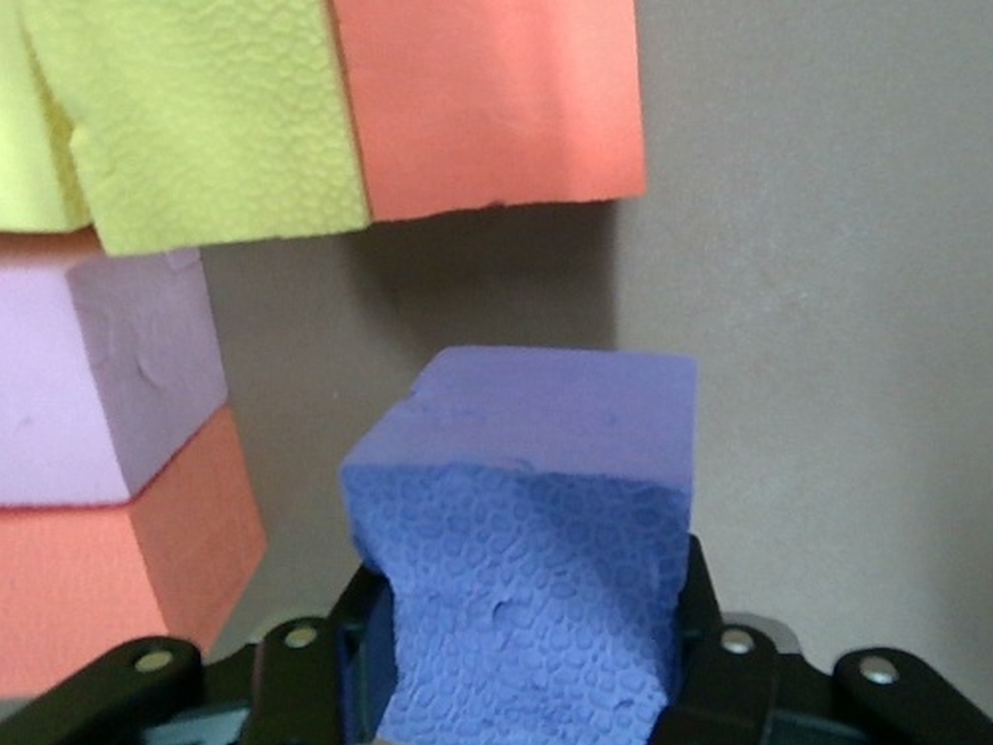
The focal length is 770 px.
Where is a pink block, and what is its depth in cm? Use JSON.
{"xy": [86, 372], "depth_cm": 17.5}
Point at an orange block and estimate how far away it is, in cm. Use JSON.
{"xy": [483, 0], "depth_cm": 15.0}
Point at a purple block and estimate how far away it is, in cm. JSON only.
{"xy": [517, 495], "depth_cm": 12.2}
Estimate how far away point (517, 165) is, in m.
0.162
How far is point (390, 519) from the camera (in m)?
0.127
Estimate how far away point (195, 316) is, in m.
0.225
